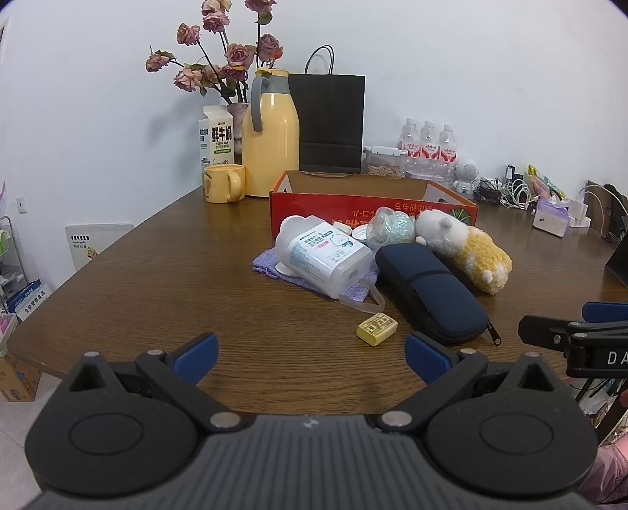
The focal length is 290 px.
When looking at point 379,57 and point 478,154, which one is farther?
point 478,154

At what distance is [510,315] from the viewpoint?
0.879 feet

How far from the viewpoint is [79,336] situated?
0.209 m

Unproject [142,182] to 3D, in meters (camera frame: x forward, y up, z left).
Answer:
(0.899, 0.289, 0.612)

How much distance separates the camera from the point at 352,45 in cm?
70.9

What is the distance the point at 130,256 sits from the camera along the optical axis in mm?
369

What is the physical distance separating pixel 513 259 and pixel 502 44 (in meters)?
0.865

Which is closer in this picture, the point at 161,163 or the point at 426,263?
the point at 426,263

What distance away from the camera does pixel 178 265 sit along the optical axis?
1.148 feet

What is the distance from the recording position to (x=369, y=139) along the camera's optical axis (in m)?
0.841

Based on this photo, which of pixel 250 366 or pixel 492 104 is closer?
pixel 250 366

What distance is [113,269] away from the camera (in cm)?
33.2

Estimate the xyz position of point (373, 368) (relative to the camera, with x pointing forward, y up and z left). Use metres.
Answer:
(0.209, -0.081, -0.046)

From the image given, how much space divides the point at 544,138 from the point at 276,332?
118.5cm

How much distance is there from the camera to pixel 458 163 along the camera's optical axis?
0.812m

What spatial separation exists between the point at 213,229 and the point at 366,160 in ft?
1.614

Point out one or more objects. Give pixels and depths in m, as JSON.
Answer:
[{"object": "snack container", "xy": [385, 161], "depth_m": 0.742}, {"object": "black paper bag", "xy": [332, 122], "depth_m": 0.723}, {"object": "red cardboard box", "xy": [353, 210], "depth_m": 0.412}, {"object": "milk carton", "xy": [216, 135], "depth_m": 0.674}, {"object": "purple pouch", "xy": [267, 263], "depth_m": 0.340}, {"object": "small yellow block", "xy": [377, 328], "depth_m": 0.234}]

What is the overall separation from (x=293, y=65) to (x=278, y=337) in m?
0.831
